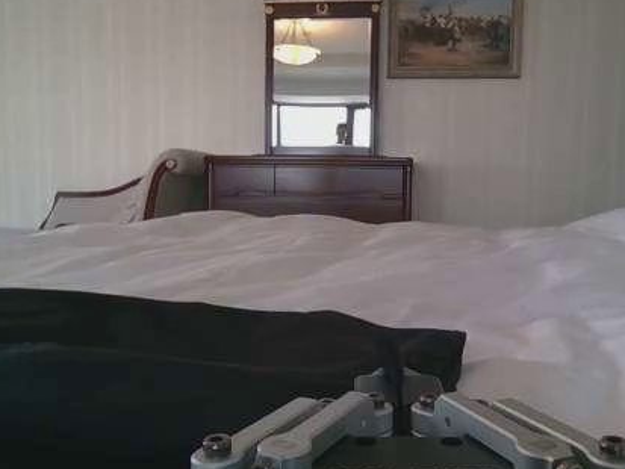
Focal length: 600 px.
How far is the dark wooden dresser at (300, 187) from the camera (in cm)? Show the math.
Actual size ≈ 113.8 cm
Endpoints: (208, 184), (411, 191)
Size in the image = √((411 − 208)² + (191 − 184)²) = 203 px
Distance from the camera = focal length × actual size ÷ size in the image = 600 × 113.8 ÷ 203 = 336.4 cm
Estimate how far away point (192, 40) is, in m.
3.757
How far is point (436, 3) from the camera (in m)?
3.581
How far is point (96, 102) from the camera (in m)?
3.860
